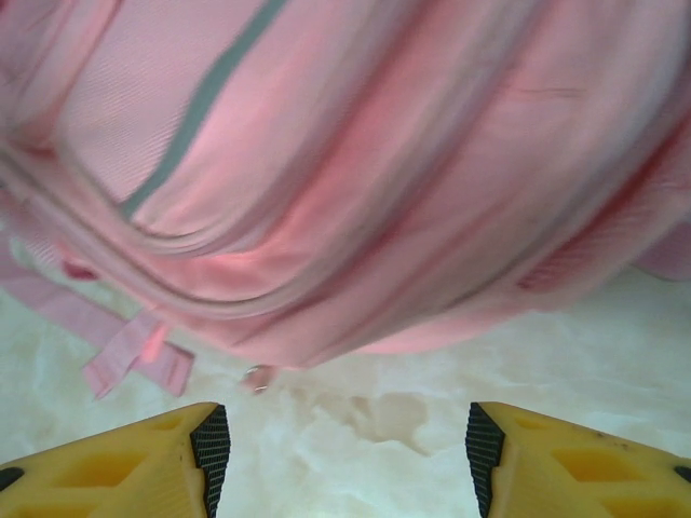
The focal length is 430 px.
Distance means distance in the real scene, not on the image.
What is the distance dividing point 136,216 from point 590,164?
0.158m

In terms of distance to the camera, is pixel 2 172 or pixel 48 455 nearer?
pixel 48 455

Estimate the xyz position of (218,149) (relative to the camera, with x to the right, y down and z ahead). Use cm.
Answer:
(-4.6, -4.1, 15.3)

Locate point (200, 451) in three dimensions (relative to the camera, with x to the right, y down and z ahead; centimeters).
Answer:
(-2.7, 3.5, 7.9)

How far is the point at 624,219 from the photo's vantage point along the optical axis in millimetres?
144

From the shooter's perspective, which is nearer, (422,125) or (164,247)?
(422,125)

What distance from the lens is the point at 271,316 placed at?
0.159 meters

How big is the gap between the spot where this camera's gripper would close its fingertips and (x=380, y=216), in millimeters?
70

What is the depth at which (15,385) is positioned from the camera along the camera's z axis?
323 mm

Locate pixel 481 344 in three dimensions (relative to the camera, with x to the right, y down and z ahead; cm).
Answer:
(6.5, 3.9, 20.4)

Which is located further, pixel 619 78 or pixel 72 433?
pixel 72 433

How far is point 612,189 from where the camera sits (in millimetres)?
139

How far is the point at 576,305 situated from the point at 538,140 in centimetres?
9.5

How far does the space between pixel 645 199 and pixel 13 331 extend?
1.386 feet

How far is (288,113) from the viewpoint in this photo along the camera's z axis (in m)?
0.143

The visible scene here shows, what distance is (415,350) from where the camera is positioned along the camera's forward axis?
215mm

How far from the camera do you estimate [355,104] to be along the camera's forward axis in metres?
0.139

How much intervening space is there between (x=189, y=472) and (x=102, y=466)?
14 mm

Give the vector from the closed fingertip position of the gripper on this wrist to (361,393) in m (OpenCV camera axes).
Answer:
(0.007, 0.032, 0.128)

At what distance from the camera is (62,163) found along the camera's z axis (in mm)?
196

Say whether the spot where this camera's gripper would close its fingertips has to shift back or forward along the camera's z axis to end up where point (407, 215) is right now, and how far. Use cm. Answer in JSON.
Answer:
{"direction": "forward", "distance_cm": 4.9}

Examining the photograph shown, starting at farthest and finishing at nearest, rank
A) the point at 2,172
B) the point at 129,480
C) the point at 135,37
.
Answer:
the point at 2,172 > the point at 135,37 > the point at 129,480

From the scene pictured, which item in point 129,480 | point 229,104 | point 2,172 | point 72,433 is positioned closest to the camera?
point 129,480

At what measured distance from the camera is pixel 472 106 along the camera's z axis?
0.433ft

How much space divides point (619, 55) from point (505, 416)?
0.114 metres

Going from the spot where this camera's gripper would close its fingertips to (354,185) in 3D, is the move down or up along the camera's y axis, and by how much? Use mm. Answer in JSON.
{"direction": "up", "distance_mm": 61}

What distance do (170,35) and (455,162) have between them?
0.140 m
